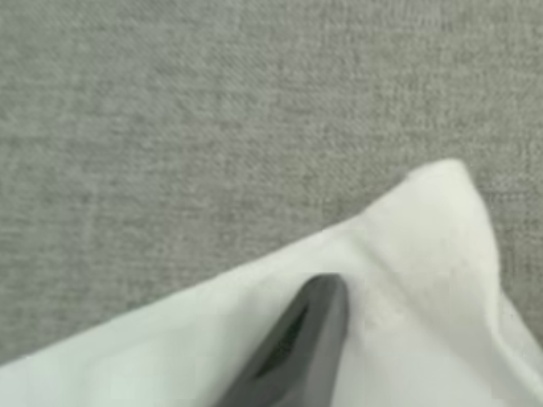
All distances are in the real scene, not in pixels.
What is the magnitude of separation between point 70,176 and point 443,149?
6.5 cm

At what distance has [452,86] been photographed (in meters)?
0.12

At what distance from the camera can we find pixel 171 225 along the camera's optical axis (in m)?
0.12

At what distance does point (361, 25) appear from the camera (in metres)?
0.12

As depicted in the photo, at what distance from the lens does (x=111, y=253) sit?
0.12 m

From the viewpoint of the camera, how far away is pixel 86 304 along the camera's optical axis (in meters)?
0.12

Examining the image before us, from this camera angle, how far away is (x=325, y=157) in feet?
0.39

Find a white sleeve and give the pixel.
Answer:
[423,399]

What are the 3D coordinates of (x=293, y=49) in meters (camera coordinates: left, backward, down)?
(-0.004, -0.126, -0.029)

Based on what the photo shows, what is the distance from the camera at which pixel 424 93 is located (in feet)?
0.39

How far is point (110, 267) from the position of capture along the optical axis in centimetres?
11.9

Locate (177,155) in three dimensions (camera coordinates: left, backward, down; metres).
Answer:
(0.016, -0.124, -0.008)

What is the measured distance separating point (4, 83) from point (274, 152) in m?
0.05

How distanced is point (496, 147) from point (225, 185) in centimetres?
4.8

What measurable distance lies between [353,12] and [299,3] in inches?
0.41
